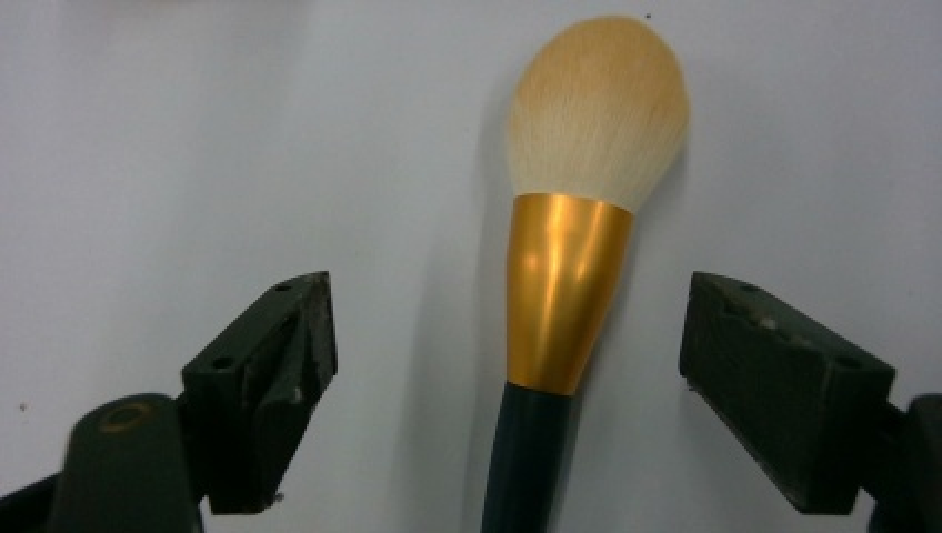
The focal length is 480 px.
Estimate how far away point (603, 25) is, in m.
0.121
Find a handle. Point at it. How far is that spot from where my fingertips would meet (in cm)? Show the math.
Where the fingertips would meet: pixel (512, 298), depth ≈ 11.4 cm
Handle: pixel (534, 411), depth ≈ 11.5 cm
Forward = object depth - fingertip depth = 11.5 - 11.4 = 0.1 cm
Right of the fingertips ≈ 0.5 cm
Down from the fingertips ≈ 2.7 cm
Straight-line distance = sqrt(forward^2 + right^2 + down^2) = sqrt(0.1^2 + 0.5^2 + 2.7^2) = 2.7 cm
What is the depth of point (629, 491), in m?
0.125
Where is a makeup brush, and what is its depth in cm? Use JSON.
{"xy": [600, 109], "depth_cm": 11.3}
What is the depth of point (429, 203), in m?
0.148
